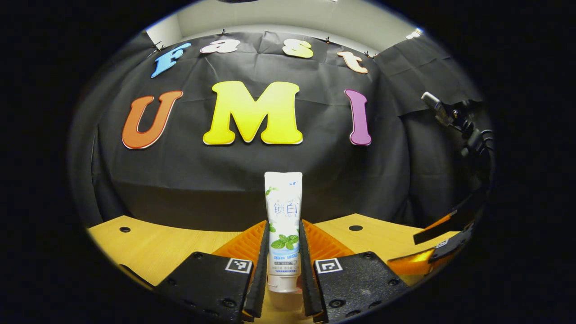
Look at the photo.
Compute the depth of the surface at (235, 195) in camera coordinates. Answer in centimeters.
42.2 centimeters or so.
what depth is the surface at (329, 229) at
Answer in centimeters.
Around 41.6 centimeters.
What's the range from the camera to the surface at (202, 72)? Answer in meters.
I'd say 0.425 meters.
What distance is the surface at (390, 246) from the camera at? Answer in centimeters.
The depth is 24.7 centimeters.
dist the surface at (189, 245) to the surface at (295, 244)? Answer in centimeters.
My estimate is 34.9 centimeters.
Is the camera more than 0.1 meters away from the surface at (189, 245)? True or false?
true
